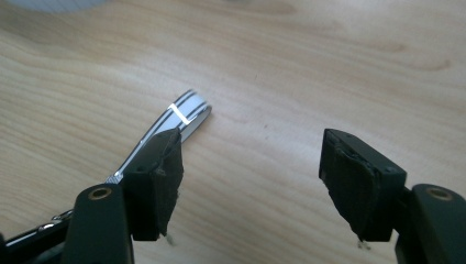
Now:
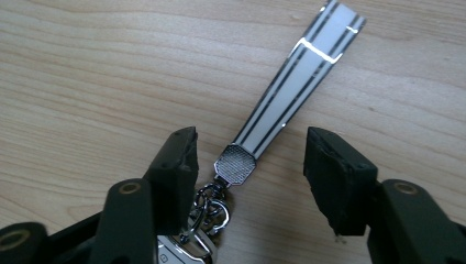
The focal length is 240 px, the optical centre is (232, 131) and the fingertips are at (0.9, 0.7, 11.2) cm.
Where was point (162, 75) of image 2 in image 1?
[79, 119]
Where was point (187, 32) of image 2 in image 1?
[104, 93]
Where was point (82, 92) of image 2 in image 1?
[13, 122]
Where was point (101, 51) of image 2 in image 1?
[38, 94]
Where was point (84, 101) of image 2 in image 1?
[12, 129]
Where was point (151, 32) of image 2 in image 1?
[79, 88]
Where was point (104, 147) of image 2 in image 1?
[17, 167]
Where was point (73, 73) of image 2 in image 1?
[10, 106]
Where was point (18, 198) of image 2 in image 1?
out of view
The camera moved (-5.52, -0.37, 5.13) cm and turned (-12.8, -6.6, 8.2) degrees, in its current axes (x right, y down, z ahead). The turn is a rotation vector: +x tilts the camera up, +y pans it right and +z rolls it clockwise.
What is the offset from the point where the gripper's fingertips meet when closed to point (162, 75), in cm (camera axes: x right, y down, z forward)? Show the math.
In image 1: (79, 119)
Lens distortion: small
Corrected for the turn = (79, 119) rotated by (12.8, 6.6, -8.2) degrees = (108, 86)
Parallax in x = 108 - 162 = -54 px
Pixels from centre = 108 - 232 = -124 px
Depth = (focal length * move right - pixels from centre * move ahead) / parallax = (240 * (-5.52) - (-124) * 5.13) / (-54) = (-1324.8 - (-636.12)) / (-54) = -688.68 / (-54) = 12.8 cm
Right of the camera = (x - centre x) * depth / focal length = (162 - 232) * 12.8 / 240 = -3.7 cm
Down from the camera = (y - centre y) * depth / focal length = (75 - 131) * 12.8 / 240 = -3.0 cm
From the fingertips = (right, down, depth) - fingertips = (-3.7, -3.0, 12.8) - (0.9, 0.7, 11.2) = (-4.6, -3.7, 1.6) cm
Is that point where the fingertips would close? no
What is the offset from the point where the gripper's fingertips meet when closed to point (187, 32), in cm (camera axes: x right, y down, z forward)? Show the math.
In image 1: (104, 93)
Lens distortion: small
Corrected for the turn = (104, 93) rotated by (12.8, 6.6, -8.2) degrees = (124, 56)
Parallax in x = 124 - 187 = -63 px
Pixels from centre = 124 - 232 = -108 px
Depth = (focal length * move right - pixels from centre * move ahead) / parallax = (240 * (-5.52) - (-108) * 5.13) / (-63) = (-1324.8 - (-554.04)) / (-63) = -770.76 / (-63) = 12.2 cm
Right of the camera = (x - centre x) * depth / focal length = (187 - 232) * 12.2 / 240 = -2.3 cm
Down from the camera = (y - centre y) * depth / focal length = (32 - 131) * 12.2 / 240 = -5.0 cm
From the fingertips = (right, down, depth) - fingertips = (-2.3, -5.0, 12.2) - (0.9, 0.7, 11.2) = (-3.2, -5.7, 1.0) cm
Is that point where the fingertips would close? no
